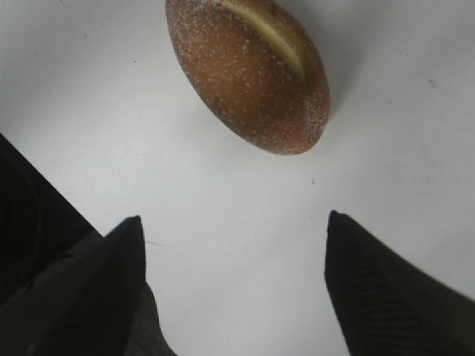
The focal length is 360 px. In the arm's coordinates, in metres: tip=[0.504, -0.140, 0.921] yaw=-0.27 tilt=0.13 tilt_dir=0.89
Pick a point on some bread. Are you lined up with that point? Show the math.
Bread: pixel (248, 57)
Spot straight below the gripper: (221, 141)
Gap right in the image ≈ 0.011 m
Gap up in the image ≈ 0.057 m
Image right, in the arm's axes = (cos(yaw), sin(yaw)) = (cos(-0.27), sin(-0.27)) = (0.964, -0.267)
Image up, in the arm's axes = (-sin(yaw), cos(yaw)) = (0.267, 0.964)
Move = gap right × image right + gap up × image up = 0.011 × (0.964, -0.267) + 0.057 × (0.267, 0.964) = (0.026, 0.052) m
New position = tip + move = (0.504, -0.140) + (0.026, 0.052) = (0.530, -0.088) m
Length of the move = √(0.026² + 0.052²) = 0.058 m
Lined up (within 0.02 m)? 0.058 ≥ 0.02, so no
